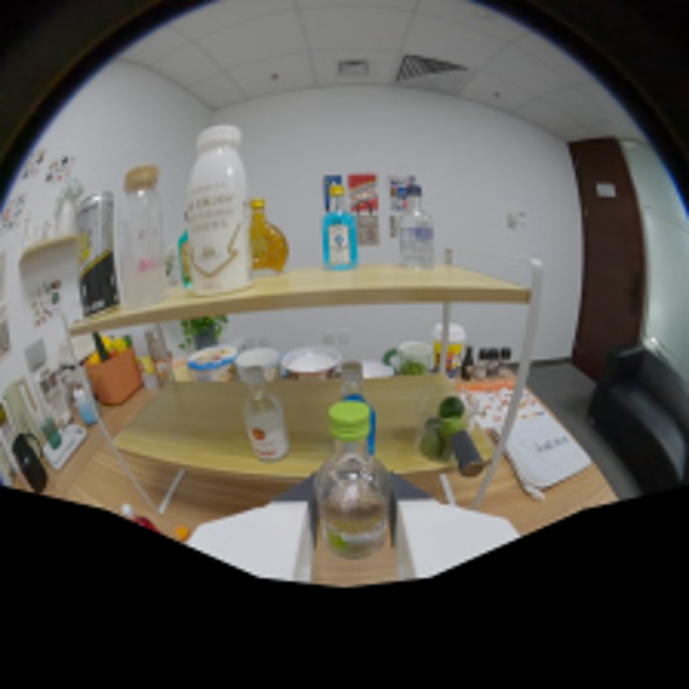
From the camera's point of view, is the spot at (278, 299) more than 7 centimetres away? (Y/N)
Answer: Y
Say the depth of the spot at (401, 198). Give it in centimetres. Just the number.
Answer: 174.4
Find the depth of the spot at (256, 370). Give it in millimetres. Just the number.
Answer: 228
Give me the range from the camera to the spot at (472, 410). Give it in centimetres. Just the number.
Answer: 23.0
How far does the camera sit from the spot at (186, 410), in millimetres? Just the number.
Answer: 334
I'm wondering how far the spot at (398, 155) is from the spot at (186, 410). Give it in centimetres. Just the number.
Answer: 209.7
